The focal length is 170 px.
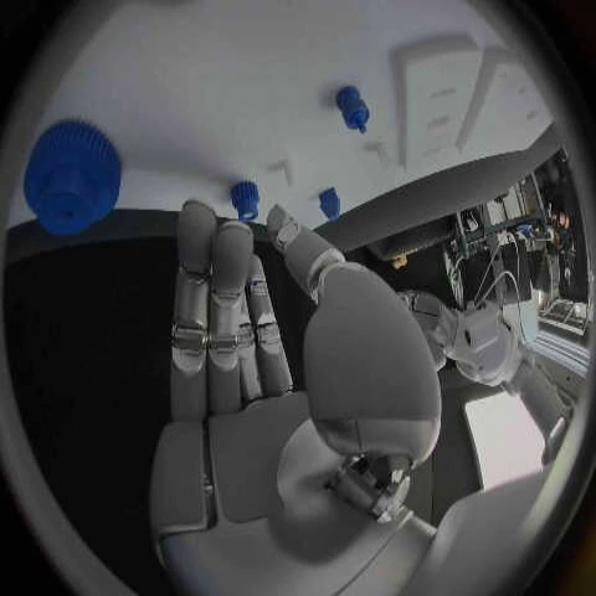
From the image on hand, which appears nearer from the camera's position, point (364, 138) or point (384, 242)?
point (364, 138)

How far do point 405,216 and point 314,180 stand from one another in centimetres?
32.9

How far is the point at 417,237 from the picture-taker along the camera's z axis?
94.1 cm

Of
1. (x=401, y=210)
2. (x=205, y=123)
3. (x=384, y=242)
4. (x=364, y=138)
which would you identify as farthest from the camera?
(x=384, y=242)

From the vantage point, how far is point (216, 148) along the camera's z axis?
77mm

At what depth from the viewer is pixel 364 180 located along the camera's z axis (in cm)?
15.5

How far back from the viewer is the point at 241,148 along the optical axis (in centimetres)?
8.4

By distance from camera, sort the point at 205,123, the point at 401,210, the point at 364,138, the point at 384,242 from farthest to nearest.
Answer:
the point at 384,242, the point at 401,210, the point at 364,138, the point at 205,123

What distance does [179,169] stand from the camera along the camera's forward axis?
0.258ft

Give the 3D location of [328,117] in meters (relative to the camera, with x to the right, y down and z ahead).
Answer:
(0.021, -0.086, 0.076)

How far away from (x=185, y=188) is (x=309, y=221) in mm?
175

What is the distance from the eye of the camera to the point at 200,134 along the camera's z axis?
64mm

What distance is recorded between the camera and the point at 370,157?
11.7 centimetres

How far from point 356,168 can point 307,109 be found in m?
0.08

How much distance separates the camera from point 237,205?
12.0 centimetres

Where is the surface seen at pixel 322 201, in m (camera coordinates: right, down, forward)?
(0.030, -0.082, 0.165)

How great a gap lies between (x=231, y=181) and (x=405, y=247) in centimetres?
129.8

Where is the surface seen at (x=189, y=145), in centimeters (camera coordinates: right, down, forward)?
(-5.7, -6.7, 6.7)

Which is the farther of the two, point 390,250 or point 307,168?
point 390,250

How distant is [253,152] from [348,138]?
2.61 inches

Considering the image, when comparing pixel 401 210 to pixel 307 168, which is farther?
pixel 401 210

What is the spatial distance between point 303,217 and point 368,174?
0.318 feet

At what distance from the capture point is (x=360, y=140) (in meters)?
0.10
